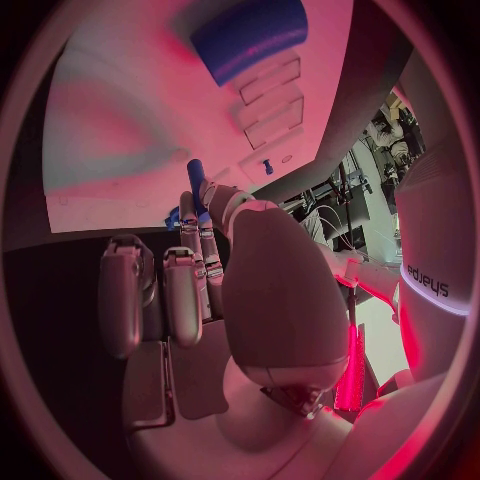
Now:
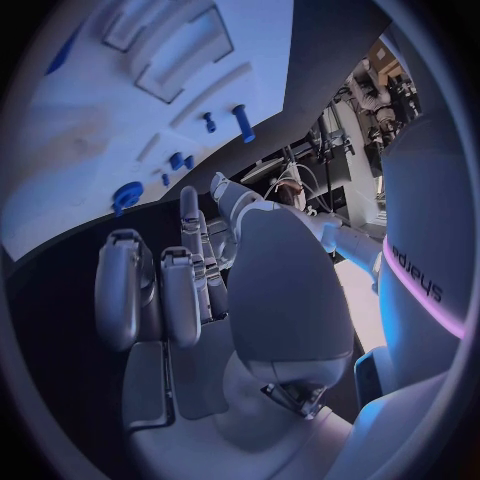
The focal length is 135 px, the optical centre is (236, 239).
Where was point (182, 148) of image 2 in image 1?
[239, 183]
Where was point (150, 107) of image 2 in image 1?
[233, 146]
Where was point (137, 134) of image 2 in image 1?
[215, 164]
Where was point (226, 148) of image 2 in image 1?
[266, 188]
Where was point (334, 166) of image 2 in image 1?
[353, 206]
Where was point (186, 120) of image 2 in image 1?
[251, 162]
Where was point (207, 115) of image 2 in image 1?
[267, 161]
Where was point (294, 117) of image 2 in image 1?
[321, 164]
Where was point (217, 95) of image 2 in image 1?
[277, 148]
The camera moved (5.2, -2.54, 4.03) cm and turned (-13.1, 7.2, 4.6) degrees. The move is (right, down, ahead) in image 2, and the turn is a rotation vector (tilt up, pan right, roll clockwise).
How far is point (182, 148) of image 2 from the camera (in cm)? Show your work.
Match in image 1: (239, 183)
Lens distortion: too large to triangulate
Depth ≈ 18.6 cm
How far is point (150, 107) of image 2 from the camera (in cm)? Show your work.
Match in image 1: (233, 146)
Lens distortion: too large to triangulate
Depth ≈ 9.0 cm
